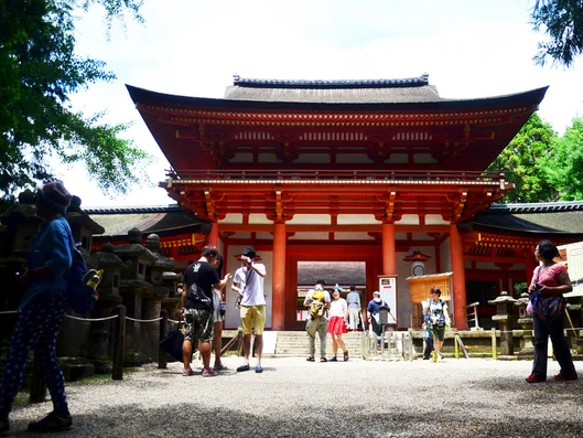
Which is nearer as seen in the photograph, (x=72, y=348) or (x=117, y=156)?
(x=72, y=348)

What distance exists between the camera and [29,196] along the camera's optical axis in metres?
5.94

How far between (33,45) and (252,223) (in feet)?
28.8

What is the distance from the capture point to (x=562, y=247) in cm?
813

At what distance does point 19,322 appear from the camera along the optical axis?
3.14 m

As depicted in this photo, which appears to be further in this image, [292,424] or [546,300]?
[546,300]

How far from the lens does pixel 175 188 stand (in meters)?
15.5

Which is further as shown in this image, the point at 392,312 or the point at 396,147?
the point at 396,147

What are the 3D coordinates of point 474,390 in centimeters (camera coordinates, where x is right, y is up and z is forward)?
(199, -185, 523)

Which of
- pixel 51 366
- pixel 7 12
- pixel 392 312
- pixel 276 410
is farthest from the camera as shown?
pixel 392 312

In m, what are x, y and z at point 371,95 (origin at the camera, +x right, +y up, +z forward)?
(3.61, 5.54, 21.54)

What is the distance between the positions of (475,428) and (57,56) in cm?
1123

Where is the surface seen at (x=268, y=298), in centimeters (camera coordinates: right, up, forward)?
(-83, -285, 1716)

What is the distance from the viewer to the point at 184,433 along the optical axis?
10.3 ft

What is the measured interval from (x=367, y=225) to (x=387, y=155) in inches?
111

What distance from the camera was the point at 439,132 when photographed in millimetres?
17002

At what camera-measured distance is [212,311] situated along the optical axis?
6.58m

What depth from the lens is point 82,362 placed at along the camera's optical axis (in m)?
6.02

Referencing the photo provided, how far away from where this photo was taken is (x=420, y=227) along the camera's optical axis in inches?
662

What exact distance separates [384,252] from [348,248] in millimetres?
2668

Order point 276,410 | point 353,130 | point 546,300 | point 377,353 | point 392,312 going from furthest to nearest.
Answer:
1. point 353,130
2. point 392,312
3. point 377,353
4. point 546,300
5. point 276,410

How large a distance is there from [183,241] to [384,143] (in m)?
7.98

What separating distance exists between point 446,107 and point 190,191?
29.0 ft
